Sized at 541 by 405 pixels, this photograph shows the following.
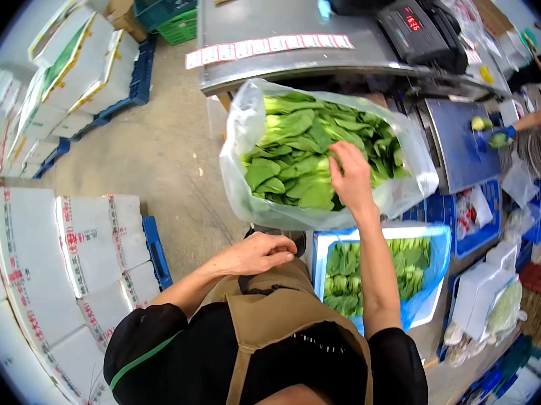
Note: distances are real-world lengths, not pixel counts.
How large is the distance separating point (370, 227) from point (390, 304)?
160 mm

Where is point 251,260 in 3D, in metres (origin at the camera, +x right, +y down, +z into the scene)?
(-0.029, 0.091, 0.315)

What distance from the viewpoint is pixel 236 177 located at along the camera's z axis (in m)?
0.374

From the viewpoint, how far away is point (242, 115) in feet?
1.012

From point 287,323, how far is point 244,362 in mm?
69

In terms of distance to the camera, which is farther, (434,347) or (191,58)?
(434,347)

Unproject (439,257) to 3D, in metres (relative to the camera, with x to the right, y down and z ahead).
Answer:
(0.730, 0.238, 0.656)

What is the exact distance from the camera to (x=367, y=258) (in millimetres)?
342

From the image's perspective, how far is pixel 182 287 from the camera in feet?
1.026

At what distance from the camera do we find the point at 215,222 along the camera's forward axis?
1.375 meters

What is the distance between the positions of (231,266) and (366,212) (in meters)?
0.238

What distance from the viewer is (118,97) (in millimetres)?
1167

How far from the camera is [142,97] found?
127.6 centimetres

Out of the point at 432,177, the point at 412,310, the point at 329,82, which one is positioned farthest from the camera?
the point at 329,82

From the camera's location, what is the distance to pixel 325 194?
461mm

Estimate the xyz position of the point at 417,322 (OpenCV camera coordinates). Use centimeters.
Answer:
(63.2, 52.2, 61.8)

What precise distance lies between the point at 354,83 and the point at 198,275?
4.069 feet

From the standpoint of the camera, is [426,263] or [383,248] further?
[426,263]

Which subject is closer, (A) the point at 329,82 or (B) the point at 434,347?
(A) the point at 329,82

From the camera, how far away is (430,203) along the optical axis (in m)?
1.223

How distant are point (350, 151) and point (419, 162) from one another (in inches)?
5.97

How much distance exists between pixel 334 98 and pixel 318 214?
30.6cm

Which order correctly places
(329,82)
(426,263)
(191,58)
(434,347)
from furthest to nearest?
1. (434,347)
2. (329,82)
3. (426,263)
4. (191,58)
